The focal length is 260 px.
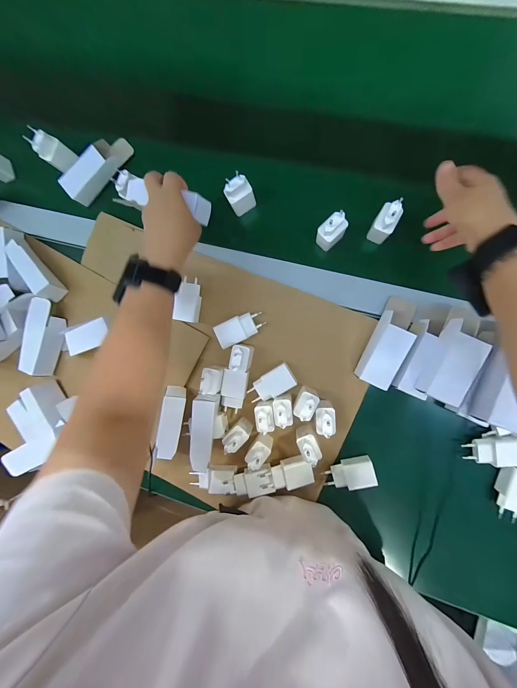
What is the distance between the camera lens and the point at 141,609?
0.152 metres

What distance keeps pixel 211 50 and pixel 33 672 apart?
0.888 meters

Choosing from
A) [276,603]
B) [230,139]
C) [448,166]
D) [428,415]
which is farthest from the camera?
[230,139]

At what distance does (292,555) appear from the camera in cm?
21.2

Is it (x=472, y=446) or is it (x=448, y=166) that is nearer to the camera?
(x=448, y=166)

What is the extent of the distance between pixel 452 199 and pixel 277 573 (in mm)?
411

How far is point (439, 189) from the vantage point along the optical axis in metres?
0.307

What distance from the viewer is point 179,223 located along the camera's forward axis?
0.996 ft

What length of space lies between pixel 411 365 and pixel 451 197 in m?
0.210

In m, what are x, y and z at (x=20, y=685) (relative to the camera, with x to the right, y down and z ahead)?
(-0.101, 0.146, 0.111)

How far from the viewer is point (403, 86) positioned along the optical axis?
2.008 ft

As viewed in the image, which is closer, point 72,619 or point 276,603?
point 72,619

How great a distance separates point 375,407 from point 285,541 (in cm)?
38.9

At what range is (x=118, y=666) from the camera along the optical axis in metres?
0.129

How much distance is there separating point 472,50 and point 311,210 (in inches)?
20.22

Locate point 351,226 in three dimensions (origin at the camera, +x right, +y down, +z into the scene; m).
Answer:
(0.158, -0.200, 0.439)

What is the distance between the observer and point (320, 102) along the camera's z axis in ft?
2.178

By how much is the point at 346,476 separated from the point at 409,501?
160mm

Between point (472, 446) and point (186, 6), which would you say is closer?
point (472, 446)

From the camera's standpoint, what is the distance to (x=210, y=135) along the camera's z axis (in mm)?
635

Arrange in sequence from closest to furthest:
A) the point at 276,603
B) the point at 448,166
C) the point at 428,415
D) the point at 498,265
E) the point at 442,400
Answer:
the point at 276,603, the point at 498,265, the point at 448,166, the point at 442,400, the point at 428,415

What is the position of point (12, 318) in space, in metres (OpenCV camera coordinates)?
(-0.429, -0.045, 0.453)

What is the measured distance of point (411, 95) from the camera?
612 mm
